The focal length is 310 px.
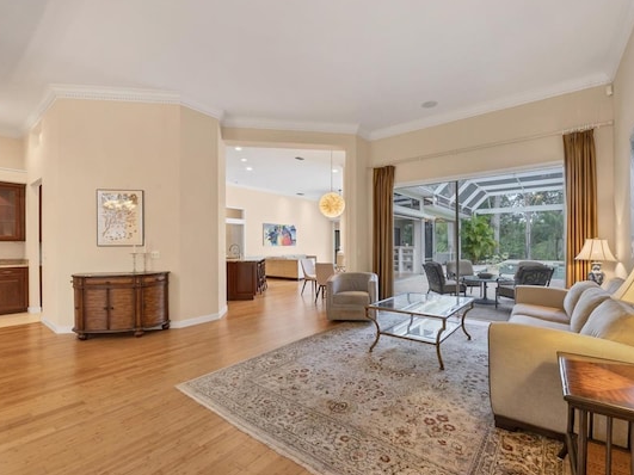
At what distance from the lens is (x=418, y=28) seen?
3.04 metres

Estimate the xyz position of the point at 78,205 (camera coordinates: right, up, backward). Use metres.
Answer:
(-3.34, 0.44, -4.55)

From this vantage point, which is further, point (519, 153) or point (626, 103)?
point (519, 153)

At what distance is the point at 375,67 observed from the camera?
377 centimetres

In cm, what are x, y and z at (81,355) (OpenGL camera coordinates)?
(-269, -136, -371)

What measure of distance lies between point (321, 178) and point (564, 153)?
651 cm

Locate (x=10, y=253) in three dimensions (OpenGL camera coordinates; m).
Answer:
(-5.71, -0.31, -6.11)

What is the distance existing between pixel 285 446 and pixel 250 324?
3081 mm

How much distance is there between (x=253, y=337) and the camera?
4.26m

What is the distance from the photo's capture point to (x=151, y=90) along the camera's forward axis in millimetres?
4563

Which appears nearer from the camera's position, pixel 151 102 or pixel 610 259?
pixel 610 259

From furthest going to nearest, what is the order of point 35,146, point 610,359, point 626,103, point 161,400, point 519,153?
1. point 35,146
2. point 519,153
3. point 626,103
4. point 161,400
5. point 610,359

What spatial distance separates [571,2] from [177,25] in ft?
12.0

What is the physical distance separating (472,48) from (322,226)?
1055 centimetres

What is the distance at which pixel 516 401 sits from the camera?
2006 millimetres

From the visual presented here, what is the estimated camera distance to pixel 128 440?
209cm

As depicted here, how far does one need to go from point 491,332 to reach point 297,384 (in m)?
1.70

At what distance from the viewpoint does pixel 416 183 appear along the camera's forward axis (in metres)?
5.52

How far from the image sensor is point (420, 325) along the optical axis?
3949mm

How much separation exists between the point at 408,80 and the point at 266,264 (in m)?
8.37

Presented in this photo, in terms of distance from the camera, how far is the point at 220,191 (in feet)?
17.6

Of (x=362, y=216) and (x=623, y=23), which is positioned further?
(x=362, y=216)

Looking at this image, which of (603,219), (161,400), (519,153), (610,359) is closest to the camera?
(610,359)
